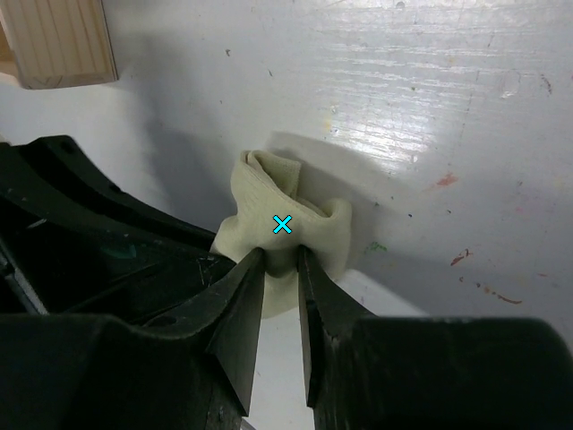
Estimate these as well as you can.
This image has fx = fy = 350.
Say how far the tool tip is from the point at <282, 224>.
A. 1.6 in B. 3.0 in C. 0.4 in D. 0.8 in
D
